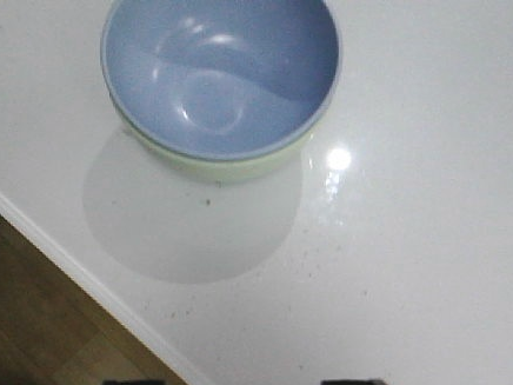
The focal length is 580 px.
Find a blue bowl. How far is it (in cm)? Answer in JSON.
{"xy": [217, 79], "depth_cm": 38.1}
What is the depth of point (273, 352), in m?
0.336
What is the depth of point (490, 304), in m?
0.347
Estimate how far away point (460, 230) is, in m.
0.364
